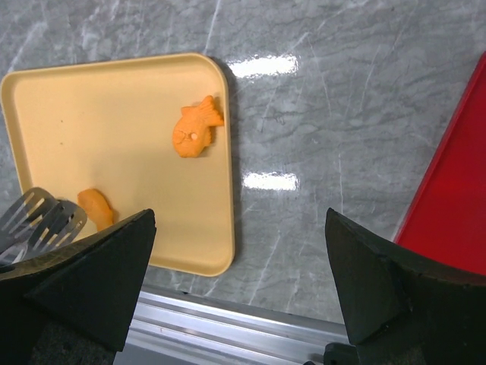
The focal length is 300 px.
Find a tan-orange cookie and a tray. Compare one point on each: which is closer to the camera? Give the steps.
Tan-orange cookie: pixel (191, 134), depth: about 27.7 cm
Tray: pixel (89, 125), depth: about 33.8 cm
Compare the depths: 27.7 < 33.8
Answer: tan-orange cookie
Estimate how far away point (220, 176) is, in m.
0.294
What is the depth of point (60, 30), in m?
0.324
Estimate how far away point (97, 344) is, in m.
0.095
